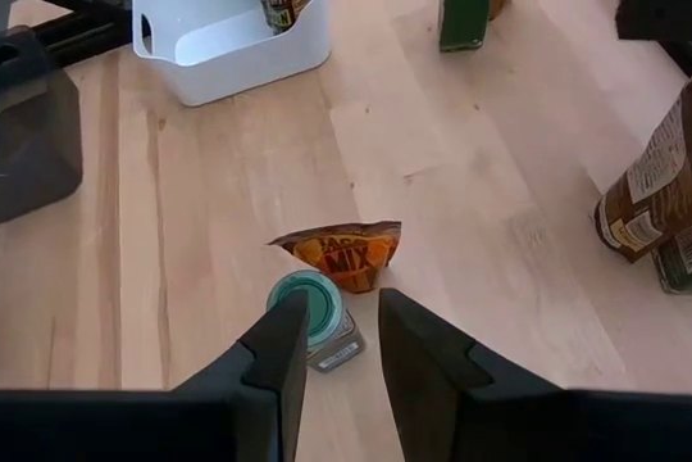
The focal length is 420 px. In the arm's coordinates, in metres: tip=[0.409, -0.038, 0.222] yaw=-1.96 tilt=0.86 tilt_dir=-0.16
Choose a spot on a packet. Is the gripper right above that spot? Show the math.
Packet: at (347, 249)
Spot straight below the gripper: (396, 392)
Offset right in the image: about -0.021 m
Offset up in the image: about 0.089 m
Image right, in the arm's axes = (cos(yaw), sin(yaw)) = (cos(-1.96), sin(-1.96)) = (-0.379, -0.925)
Image up, in the arm's axes = (-sin(yaw), cos(yaw)) = (0.925, -0.379)
Move = offset right * image right + offset up * image up = -0.021 * (-0.379, -0.925) + 0.089 * (0.925, -0.379) = (0.090, -0.014) m
Goal = tip + move = (0.409, -0.038) + (0.090, -0.014) = (0.499, -0.052) m
Length of the move = sqrt(0.090^2 + (-0.014)^2) = 0.091 m
Lined up (within 0.02 m)? 0.091 >= 0.02, so no
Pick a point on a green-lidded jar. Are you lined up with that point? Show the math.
Green-lidded jar: at (333, 334)
Spot straight below the gripper: (396, 392)
Offset right in the image: about -0.027 m
Offset up in the image: about 0.021 m
Image right, in the arm's axes = (cos(yaw), sin(yaw)) = (cos(-1.96), sin(-1.96)) = (-0.379, -0.925)
Image up, in the arm's axes = (-sin(yaw), cos(yaw)) = (0.925, -0.379)
Move = offset right * image right + offset up * image up = -0.027 * (-0.379, -0.925) + 0.021 * (0.925, -0.379) = (0.030, 0.017) m
Goal = tip + move = (0.409, -0.038) + (0.030, 0.017) = (0.439, -0.021) m
Length of the move = sqrt(0.030^2 + 0.017^2) = 0.034 m
Lined up (within 0.02 m)? 0.034 >= 0.02, so no
